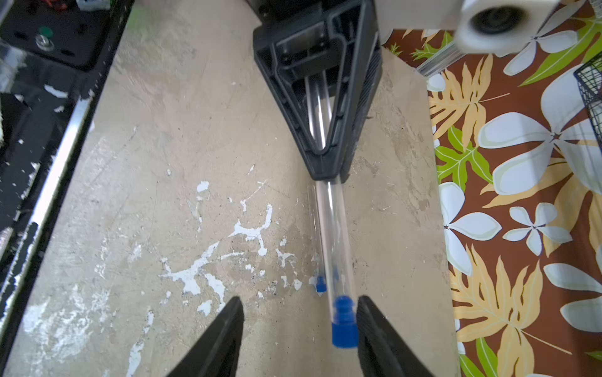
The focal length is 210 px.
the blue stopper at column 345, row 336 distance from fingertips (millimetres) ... 30
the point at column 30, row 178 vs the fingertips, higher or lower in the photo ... higher
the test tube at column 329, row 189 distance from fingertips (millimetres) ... 56
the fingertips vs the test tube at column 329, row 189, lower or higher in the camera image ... lower
